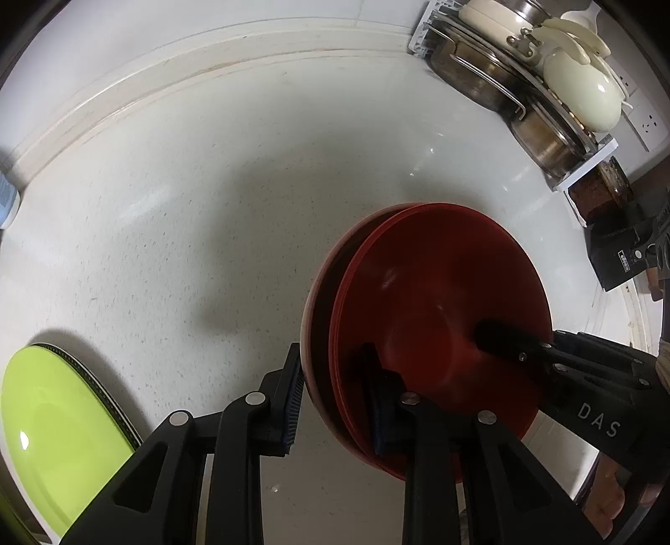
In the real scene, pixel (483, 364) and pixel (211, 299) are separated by 6.8 in, point to point.
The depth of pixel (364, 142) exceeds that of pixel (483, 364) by 3.6 in.
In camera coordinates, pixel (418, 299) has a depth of 5.6 in.
